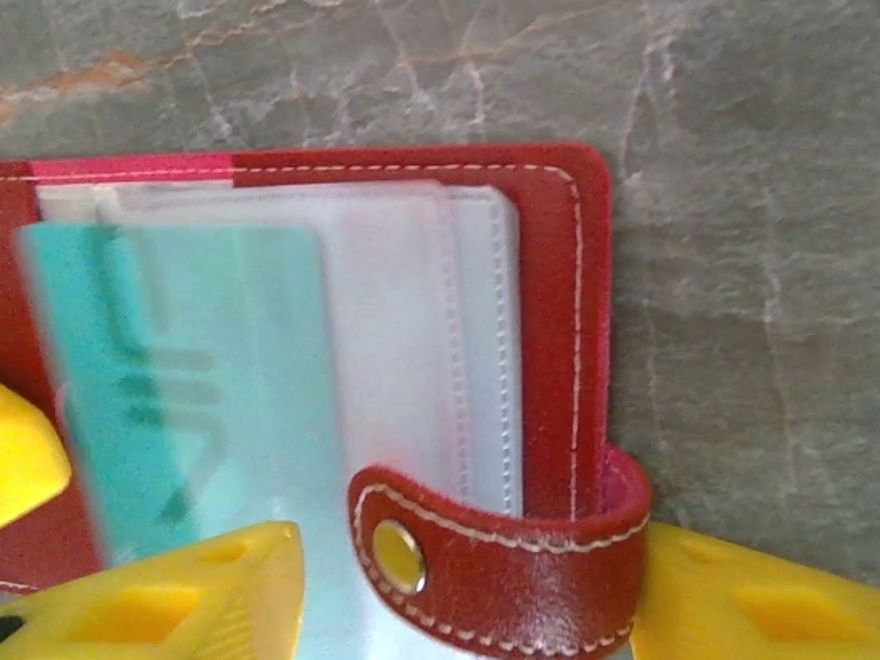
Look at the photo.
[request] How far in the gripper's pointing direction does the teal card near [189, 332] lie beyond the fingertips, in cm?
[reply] 2.6 cm
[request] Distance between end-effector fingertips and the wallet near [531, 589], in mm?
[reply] 23 mm
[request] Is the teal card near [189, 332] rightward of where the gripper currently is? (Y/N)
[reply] N
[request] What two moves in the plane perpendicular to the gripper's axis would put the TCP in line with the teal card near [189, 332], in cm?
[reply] 4.7 cm left, 2.3 cm up
